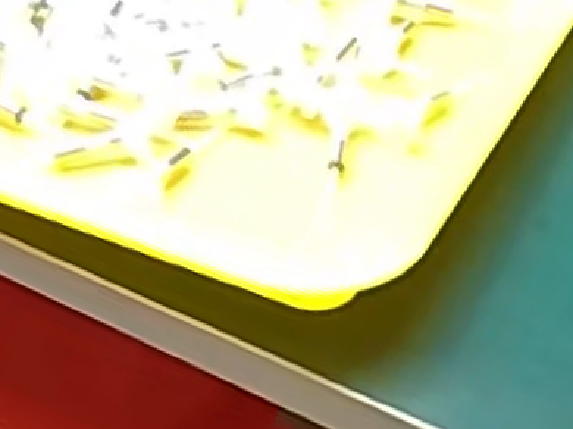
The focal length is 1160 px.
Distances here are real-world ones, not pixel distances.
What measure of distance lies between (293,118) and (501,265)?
104 mm

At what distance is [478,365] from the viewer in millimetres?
342

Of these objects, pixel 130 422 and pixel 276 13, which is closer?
pixel 276 13

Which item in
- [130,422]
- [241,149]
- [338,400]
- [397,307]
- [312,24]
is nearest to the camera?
[338,400]

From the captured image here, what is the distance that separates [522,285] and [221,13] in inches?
7.05

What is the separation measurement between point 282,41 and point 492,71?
83 millimetres

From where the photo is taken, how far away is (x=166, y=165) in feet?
1.323

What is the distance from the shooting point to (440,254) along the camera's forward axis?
380 millimetres

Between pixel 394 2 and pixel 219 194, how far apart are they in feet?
0.444

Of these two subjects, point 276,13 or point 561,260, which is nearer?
point 561,260

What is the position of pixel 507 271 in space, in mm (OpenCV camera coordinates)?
(71, 18, 374)

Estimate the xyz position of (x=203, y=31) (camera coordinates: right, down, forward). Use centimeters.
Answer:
(-3.3, -7.3, 46.1)

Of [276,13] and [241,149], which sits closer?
[241,149]

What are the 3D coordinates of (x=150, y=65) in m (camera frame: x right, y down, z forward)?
(-0.052, -0.057, 0.442)

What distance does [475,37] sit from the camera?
47.5 centimetres

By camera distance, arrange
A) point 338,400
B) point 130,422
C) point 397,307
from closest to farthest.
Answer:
point 338,400 < point 397,307 < point 130,422

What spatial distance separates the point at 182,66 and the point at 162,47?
0.050 feet

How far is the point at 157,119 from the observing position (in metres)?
0.422

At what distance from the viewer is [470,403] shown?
0.328m

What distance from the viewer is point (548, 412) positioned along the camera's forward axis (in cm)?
32.5

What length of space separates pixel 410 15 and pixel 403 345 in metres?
0.178

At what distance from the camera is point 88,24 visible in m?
0.456

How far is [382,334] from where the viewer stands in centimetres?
35.6
